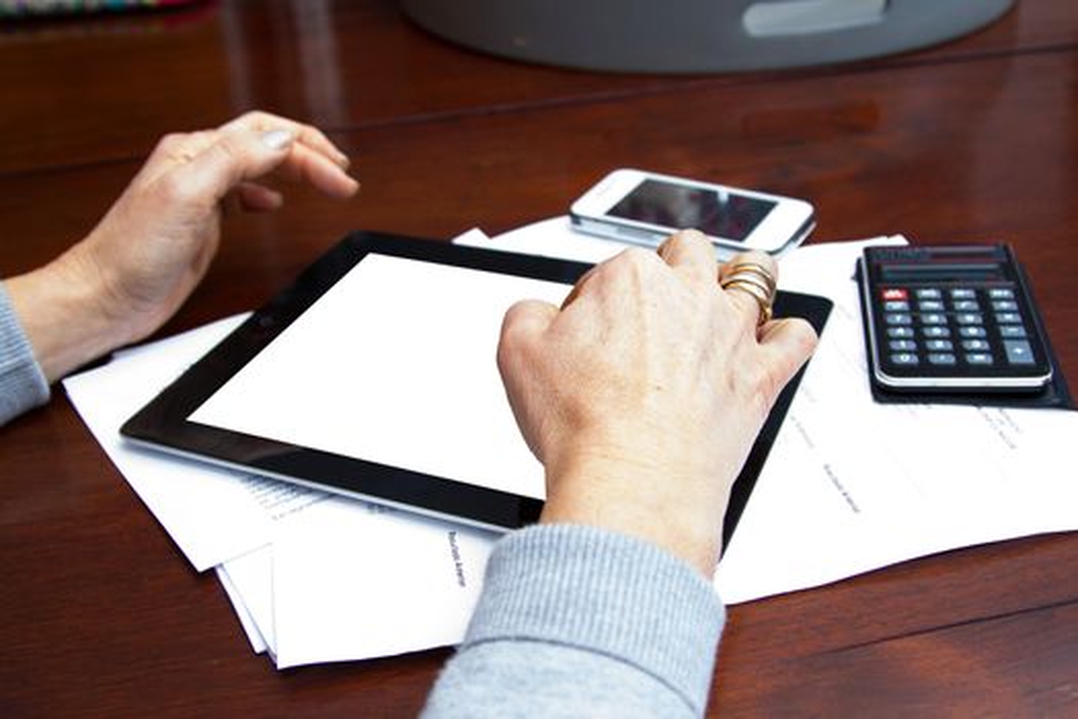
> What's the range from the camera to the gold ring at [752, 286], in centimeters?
about 57.6 cm
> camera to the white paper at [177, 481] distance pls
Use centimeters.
about 58.1 cm
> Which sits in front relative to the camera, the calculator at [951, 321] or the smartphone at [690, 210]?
the calculator
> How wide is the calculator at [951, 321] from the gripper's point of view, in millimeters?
about 72 mm
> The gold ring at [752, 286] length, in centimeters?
about 2.1 cm
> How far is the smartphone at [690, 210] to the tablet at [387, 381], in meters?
about 0.177 m
